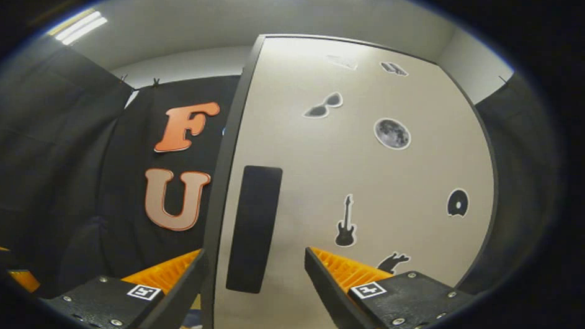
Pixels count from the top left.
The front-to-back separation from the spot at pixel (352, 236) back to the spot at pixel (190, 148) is 0.548 m.
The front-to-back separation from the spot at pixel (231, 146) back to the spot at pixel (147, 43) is 1.090 m.
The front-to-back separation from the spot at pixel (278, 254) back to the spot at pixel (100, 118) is 0.446 m.
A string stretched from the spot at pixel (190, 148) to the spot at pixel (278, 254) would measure 0.705 m.
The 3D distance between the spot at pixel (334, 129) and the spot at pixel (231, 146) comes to 0.117 m.
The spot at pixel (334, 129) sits 0.217 m from the camera.
